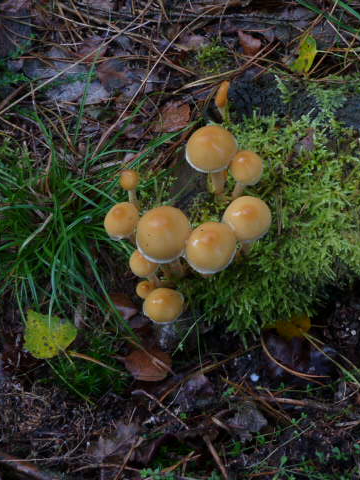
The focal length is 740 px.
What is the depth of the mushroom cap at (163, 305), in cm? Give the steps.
Opposite edges: (142, 306), (184, 305)
Real size ≈ 2.8 cm
Size in the image = sqrt((184 - 142)^2 + (306 - 305)^2) = 42 px
Distance = focal length * real size / size in the image = 740 * 2.8 / 42 = 49.3 cm
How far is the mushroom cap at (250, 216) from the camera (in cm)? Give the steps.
Opposite edges: (233, 200), (264, 235)
Real size ≈ 3.5 cm
Size in the image = sqrt((264 - 233)^2 + (235 - 200)^2) = 47 px
Distance = focal length * real size / size in the image = 740 * 3.5 / 47 = 55.1 cm
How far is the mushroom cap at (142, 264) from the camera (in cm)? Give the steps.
Opposite edges: (130, 256), (154, 275)
Real size ≈ 2.2 cm
Size in the image = sqrt((154 - 130)^2 + (275 - 256)^2) = 31 px
Distance = focal length * real size / size in the image = 740 * 2.2 / 31 = 52.5 cm
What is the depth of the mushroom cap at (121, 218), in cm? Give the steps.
Opposite edges: (121, 202), (121, 239)
Real size ≈ 2.9 cm
Size in the image = 239 - 202 = 37 px
Distance = focal length * real size / size in the image = 740 * 2.9 / 37 = 58.0 cm
